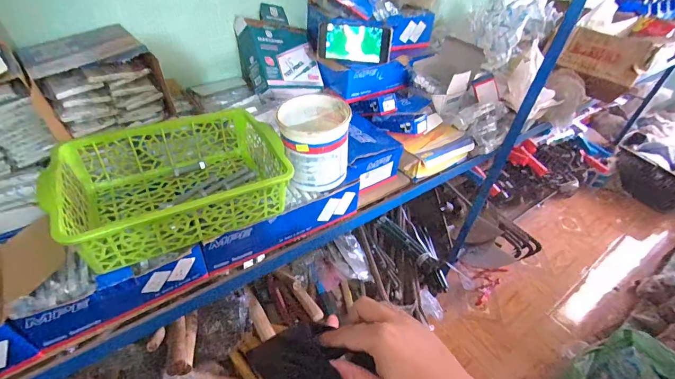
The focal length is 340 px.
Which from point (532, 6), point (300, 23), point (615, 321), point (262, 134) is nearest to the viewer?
point (262, 134)

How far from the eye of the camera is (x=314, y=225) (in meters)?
0.616

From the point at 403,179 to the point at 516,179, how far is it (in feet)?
3.363

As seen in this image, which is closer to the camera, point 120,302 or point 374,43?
point 120,302

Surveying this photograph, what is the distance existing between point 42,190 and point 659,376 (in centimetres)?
114.2

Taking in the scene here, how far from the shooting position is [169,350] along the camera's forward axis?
80.9 cm

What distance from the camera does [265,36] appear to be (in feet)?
2.587

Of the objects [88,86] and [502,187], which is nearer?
[88,86]

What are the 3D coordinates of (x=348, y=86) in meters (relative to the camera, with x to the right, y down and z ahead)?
(0.026, -0.247, 0.821)

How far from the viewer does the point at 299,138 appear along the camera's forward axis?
0.512m

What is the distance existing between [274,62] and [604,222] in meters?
2.091

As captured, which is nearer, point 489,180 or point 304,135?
point 304,135

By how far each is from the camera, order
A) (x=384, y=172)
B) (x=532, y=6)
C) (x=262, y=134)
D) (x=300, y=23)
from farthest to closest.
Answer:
(x=532, y=6) > (x=300, y=23) > (x=384, y=172) > (x=262, y=134)

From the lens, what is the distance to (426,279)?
1.195 meters

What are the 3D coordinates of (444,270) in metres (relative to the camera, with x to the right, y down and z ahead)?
(0.378, 0.287, 1.209)

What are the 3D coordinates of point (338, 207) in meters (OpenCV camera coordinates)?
(0.001, 0.034, 0.632)

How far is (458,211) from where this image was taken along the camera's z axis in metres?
1.290

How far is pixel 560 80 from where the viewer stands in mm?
1068

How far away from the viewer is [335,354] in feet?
1.173

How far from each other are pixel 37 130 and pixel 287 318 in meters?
0.741

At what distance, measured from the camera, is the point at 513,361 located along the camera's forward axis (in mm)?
1229

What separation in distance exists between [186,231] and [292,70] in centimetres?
50.6

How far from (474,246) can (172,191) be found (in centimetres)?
112.2
